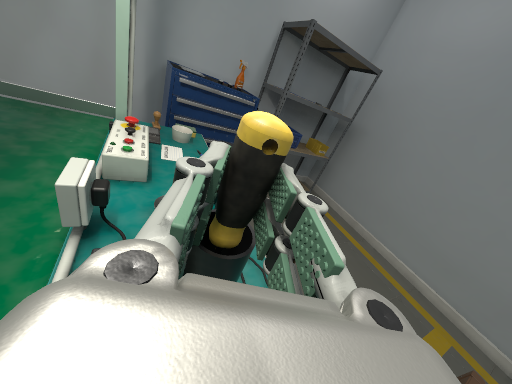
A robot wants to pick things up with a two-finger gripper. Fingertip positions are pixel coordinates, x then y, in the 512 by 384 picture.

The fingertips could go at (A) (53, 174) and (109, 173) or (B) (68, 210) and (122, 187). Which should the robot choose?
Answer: A

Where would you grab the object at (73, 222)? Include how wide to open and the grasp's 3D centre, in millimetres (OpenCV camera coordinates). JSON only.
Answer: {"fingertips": [[53, 186], [117, 183]], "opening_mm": 84, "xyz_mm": [-290, -12, 335]}

